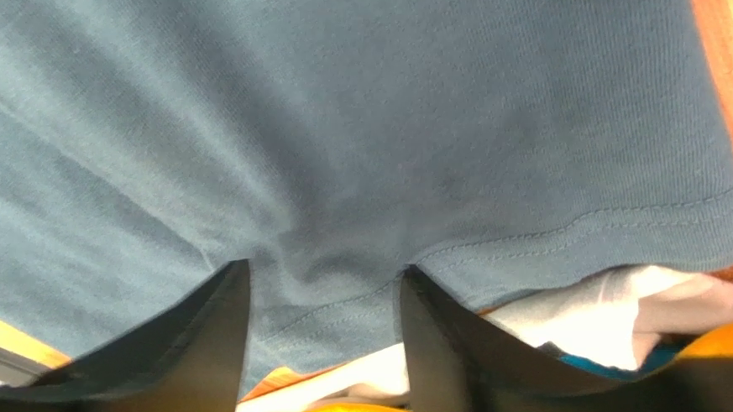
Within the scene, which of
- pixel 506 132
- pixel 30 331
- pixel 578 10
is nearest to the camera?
pixel 578 10

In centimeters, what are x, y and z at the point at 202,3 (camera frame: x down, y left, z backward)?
(-4.1, 3.3, -10.7)

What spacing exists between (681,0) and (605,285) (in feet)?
0.26

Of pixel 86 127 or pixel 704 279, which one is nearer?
pixel 86 127

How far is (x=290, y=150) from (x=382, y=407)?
118 mm

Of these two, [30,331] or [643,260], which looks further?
[30,331]

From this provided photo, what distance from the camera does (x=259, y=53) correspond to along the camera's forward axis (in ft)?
0.38

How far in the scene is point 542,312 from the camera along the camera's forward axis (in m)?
0.17

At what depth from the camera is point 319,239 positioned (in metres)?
0.16

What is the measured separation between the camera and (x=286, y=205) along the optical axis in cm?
15.2

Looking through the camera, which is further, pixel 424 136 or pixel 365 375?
pixel 365 375

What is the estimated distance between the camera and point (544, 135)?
130 mm

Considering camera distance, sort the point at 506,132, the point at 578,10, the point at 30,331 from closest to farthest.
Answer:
the point at 578,10 → the point at 506,132 → the point at 30,331

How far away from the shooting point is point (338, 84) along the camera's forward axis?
0.12 meters

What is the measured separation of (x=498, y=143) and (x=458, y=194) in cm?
1.9

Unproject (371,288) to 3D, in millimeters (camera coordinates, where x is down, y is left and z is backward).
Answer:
(27, -1, -181)

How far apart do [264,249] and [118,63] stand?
7.2 cm

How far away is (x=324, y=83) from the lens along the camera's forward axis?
12.1 cm

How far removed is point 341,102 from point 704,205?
9.7 centimetres

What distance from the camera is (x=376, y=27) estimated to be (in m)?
0.11

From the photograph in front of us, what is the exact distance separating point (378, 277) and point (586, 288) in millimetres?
61

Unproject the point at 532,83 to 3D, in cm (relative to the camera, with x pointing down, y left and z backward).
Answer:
(-2.6, -3.6, -12.0)

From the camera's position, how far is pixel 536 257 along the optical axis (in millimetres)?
162
